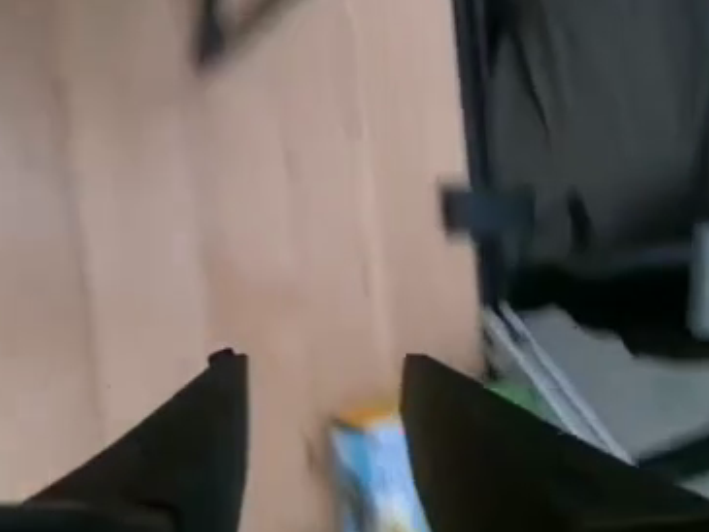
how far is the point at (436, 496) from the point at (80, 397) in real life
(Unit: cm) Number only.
19.2
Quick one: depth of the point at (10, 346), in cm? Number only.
22.5
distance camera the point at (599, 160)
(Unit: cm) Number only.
59.7
